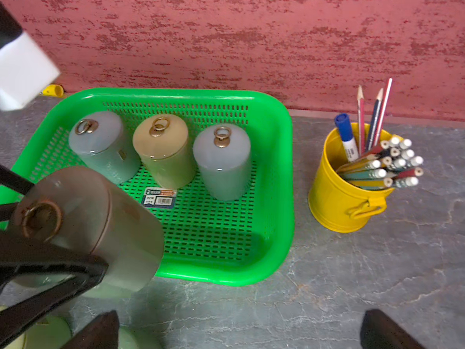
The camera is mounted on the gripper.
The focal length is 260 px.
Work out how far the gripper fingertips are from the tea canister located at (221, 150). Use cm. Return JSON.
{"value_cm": 26.3}
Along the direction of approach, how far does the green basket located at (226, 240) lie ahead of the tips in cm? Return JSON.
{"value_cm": 23.7}
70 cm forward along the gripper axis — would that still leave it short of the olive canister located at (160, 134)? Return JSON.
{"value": false}
